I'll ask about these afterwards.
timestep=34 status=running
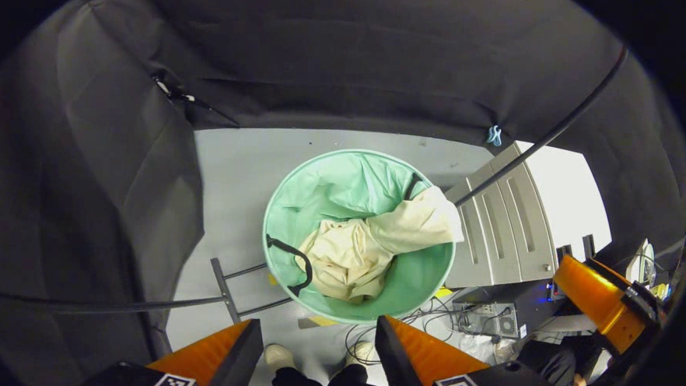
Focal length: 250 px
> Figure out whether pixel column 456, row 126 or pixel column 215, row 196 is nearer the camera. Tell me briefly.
Pixel column 215, row 196 sits closer.
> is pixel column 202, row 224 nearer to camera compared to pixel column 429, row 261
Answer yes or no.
No
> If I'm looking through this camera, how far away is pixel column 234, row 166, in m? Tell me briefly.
Estimated at 1.033 m.
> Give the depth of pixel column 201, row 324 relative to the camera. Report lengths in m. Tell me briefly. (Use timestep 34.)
Roughly 0.688 m from the viewpoint.
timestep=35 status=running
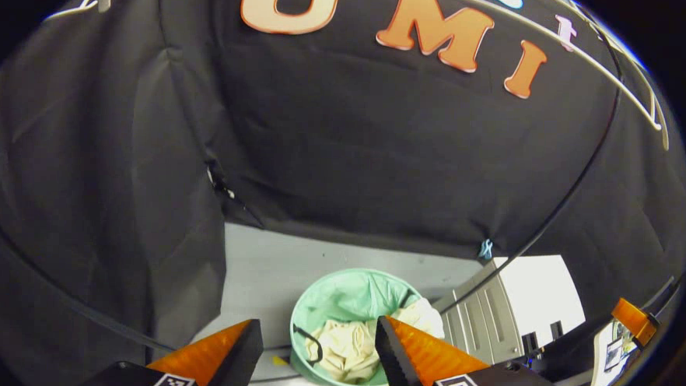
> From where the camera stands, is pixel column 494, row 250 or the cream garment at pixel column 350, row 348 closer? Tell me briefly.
The cream garment at pixel column 350, row 348.
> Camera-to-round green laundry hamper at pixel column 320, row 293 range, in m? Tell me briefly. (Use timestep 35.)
It's 0.661 m away.
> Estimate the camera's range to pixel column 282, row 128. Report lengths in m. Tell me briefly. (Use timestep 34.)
1.151 m.
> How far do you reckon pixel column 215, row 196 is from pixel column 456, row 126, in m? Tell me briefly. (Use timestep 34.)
They're about 1.243 m apart.
